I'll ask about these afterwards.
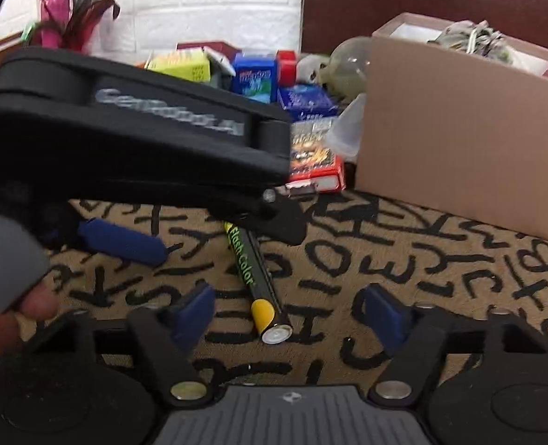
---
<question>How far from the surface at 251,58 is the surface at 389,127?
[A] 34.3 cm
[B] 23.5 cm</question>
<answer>[B]</answer>
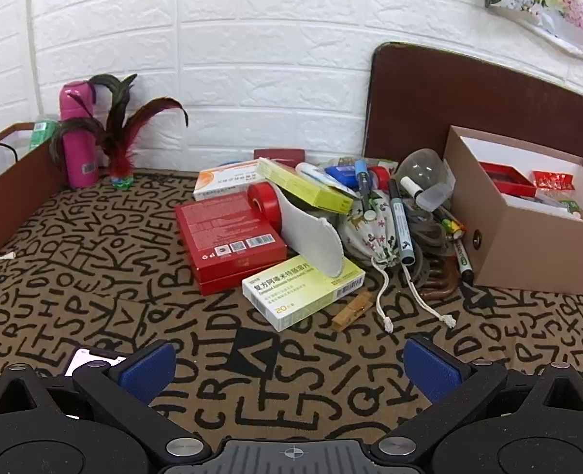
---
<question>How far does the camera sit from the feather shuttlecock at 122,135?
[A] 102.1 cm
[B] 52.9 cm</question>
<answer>[B]</answer>
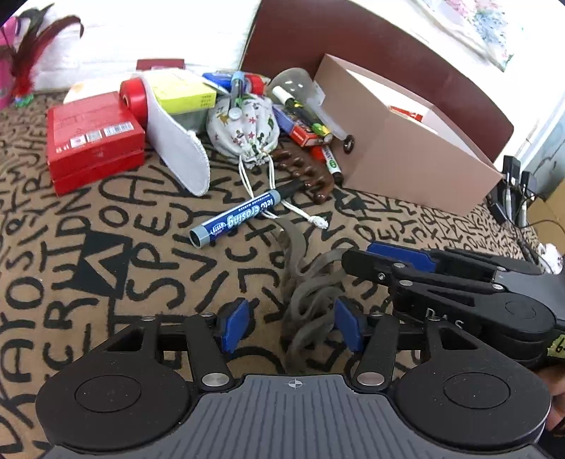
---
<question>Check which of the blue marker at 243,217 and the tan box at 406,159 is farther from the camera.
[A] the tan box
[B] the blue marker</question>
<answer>[A]</answer>
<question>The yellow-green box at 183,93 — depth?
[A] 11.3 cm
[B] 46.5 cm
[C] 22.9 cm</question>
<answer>[C]</answer>
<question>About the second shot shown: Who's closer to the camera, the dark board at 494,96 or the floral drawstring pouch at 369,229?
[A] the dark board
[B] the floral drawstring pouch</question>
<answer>[B]</answer>
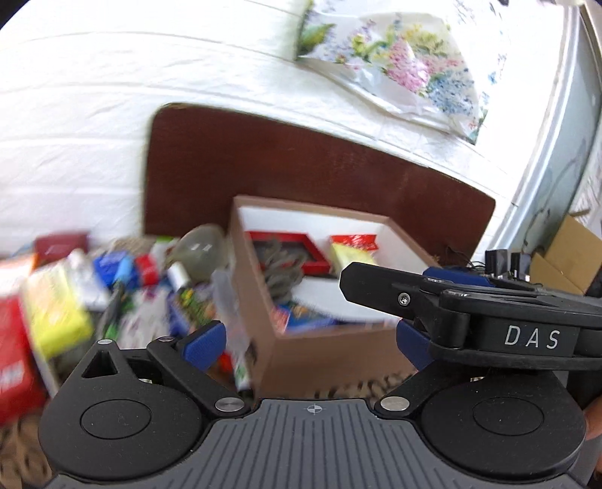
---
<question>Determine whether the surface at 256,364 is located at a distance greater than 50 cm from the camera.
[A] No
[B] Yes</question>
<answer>[A]</answer>
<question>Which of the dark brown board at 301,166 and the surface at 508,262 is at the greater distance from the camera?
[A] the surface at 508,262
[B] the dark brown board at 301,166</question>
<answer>[A]</answer>
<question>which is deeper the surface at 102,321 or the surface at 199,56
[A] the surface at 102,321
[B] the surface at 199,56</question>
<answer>[B]</answer>
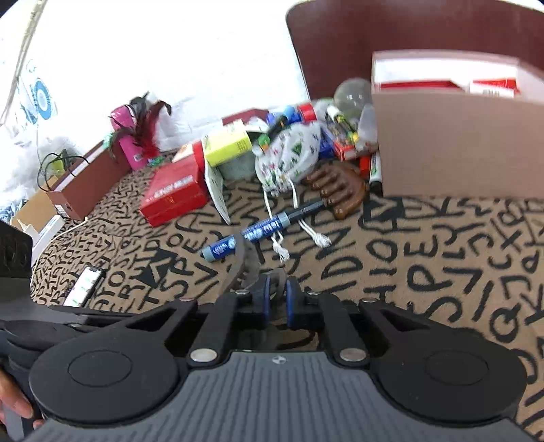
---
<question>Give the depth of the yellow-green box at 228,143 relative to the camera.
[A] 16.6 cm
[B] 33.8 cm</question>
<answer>[B]</answer>
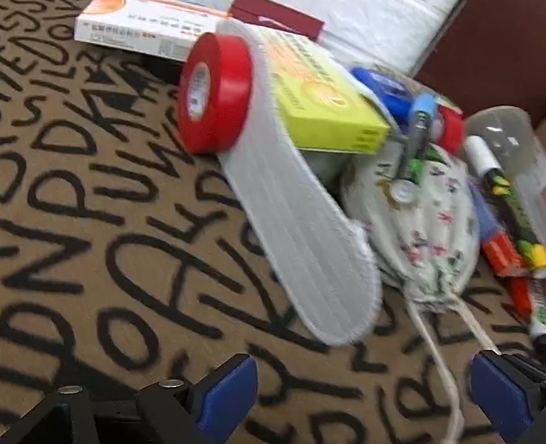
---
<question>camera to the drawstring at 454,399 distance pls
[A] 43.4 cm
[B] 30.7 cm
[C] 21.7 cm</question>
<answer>[C]</answer>
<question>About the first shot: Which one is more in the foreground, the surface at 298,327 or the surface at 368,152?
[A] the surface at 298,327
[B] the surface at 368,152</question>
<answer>[A]</answer>
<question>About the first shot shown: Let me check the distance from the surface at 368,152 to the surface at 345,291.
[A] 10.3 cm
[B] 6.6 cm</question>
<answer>[A]</answer>
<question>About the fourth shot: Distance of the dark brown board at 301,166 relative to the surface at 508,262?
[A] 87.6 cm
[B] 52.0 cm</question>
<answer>[B]</answer>
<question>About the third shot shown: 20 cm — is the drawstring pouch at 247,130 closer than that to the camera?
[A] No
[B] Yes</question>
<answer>[A]</answer>
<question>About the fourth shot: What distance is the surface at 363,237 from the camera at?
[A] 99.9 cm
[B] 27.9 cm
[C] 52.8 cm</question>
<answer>[C]</answer>
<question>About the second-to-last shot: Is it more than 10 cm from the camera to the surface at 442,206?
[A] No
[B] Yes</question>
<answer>[B]</answer>
